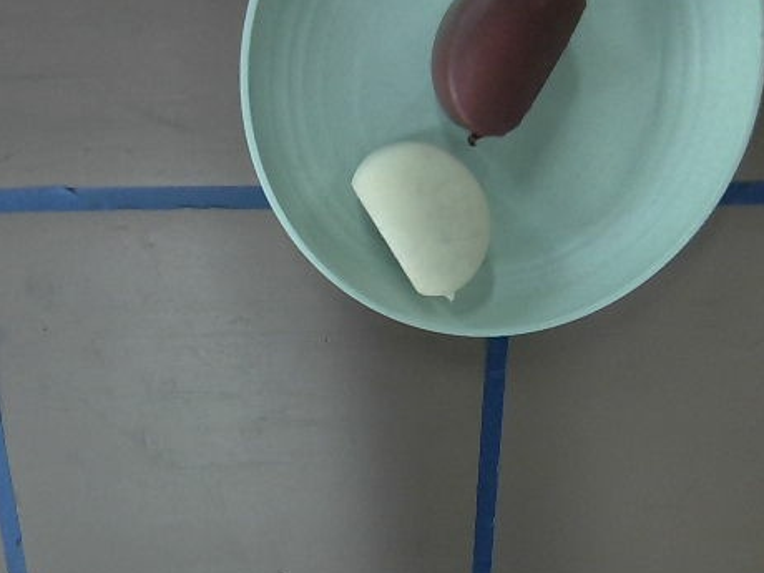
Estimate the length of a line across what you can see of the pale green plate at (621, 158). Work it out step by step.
True size ≈ 18.8 cm
Edge pixels: (254, 159), (739, 159)
Size in the image = 739 − 254 = 485 px
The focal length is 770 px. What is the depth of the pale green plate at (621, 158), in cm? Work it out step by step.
Depth = focal length × true size / size in the image = 770 × 18.8 / 485 = 29.8 cm
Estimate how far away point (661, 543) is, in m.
0.388
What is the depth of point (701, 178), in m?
0.306
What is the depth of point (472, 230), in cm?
29.7
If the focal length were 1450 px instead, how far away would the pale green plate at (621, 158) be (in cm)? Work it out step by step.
Depth = focal length × true size / size in the image = 1450 × 18.8 / 485 = 56.2 cm
